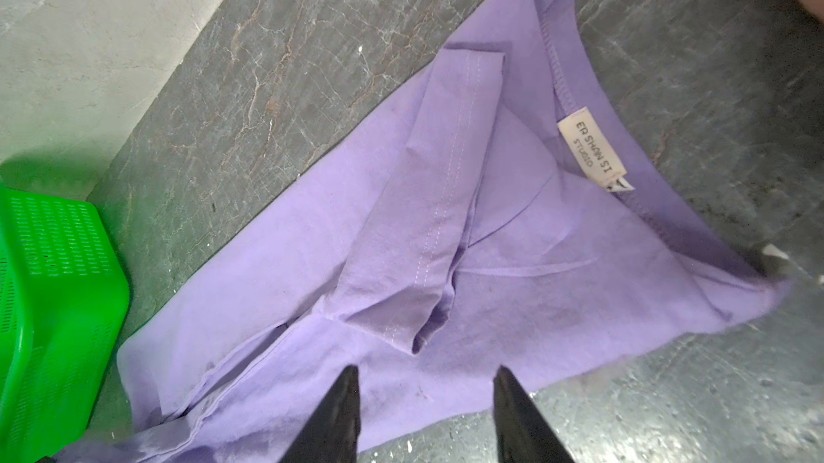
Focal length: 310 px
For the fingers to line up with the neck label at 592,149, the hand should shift 8.8 centimeters to the right.
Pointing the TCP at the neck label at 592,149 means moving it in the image up.
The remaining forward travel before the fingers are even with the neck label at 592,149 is 9.5 centimeters.
